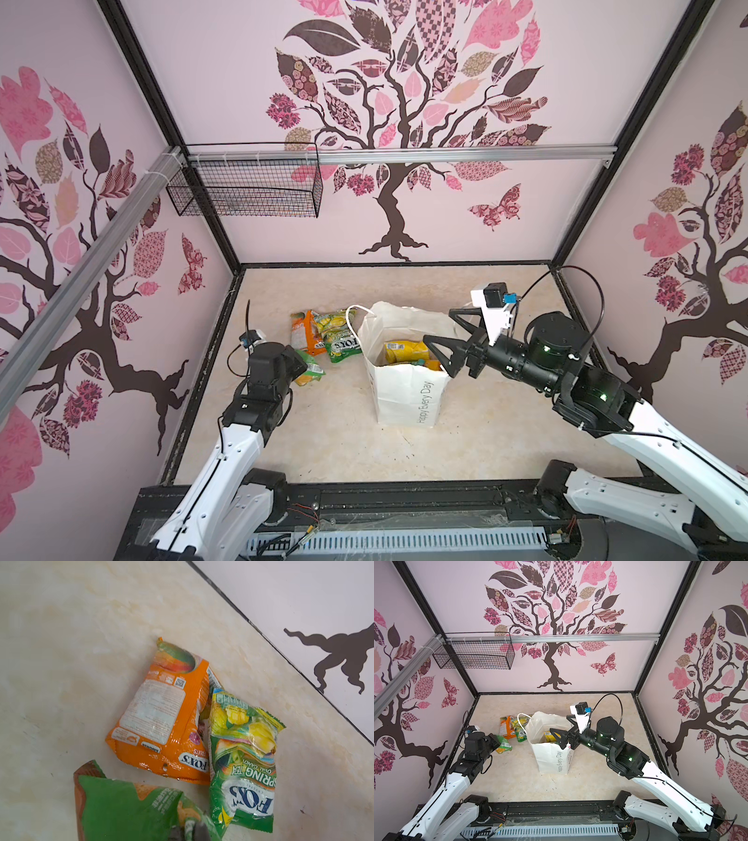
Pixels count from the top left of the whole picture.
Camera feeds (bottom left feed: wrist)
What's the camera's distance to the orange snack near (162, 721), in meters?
The distance between the lens and the orange snack near (162, 721) is 0.247 meters.

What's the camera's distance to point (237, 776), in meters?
The distance between the lens and point (237, 776) is 0.262 meters.

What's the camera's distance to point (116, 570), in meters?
The distance between the lens and point (116, 570) is 0.349 meters.

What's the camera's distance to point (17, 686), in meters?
The distance between the lens and point (17, 686) is 0.218 meters.

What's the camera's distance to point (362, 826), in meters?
The distance between the lens and point (362, 826) is 0.431 meters.

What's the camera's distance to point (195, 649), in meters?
The distance between the lens and point (195, 649) is 0.376 meters.

